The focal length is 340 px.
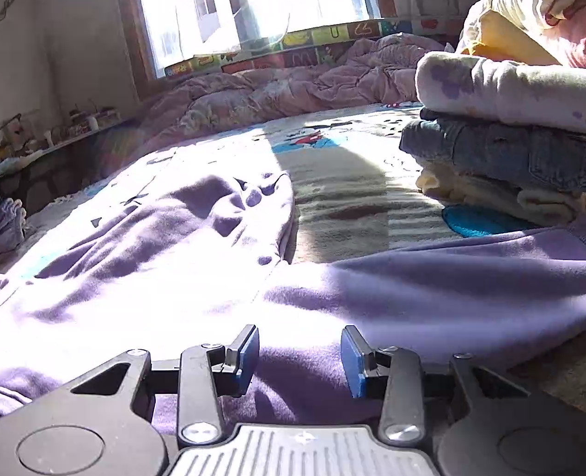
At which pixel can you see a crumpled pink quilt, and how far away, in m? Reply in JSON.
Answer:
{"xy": [287, 87], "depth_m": 1.352}

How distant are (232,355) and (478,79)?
305 mm

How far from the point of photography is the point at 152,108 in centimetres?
156.1

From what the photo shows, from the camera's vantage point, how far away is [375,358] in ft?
0.31

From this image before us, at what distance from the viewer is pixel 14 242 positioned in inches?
20.64

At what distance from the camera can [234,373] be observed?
0.09 m

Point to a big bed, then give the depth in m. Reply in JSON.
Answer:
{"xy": [352, 180], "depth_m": 0.408}

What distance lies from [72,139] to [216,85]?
0.80 m

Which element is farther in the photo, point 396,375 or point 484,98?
point 484,98

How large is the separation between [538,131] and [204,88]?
1.56 metres

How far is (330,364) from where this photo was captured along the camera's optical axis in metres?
0.13

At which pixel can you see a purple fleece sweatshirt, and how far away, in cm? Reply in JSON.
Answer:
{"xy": [144, 262], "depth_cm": 29.9}

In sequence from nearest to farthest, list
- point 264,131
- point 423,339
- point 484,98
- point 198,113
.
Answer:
point 423,339
point 484,98
point 264,131
point 198,113

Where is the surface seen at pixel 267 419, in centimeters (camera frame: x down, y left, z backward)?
(7.3, 1.1, -12.5)

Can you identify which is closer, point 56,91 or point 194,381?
point 194,381

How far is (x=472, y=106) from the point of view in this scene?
277 millimetres

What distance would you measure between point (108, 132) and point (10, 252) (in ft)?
5.13

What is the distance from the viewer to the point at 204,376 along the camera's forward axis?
7.8 cm

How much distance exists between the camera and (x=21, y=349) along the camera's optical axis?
0.20 metres

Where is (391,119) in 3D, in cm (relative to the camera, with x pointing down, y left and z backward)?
(-27.7, -22.7, -75.0)
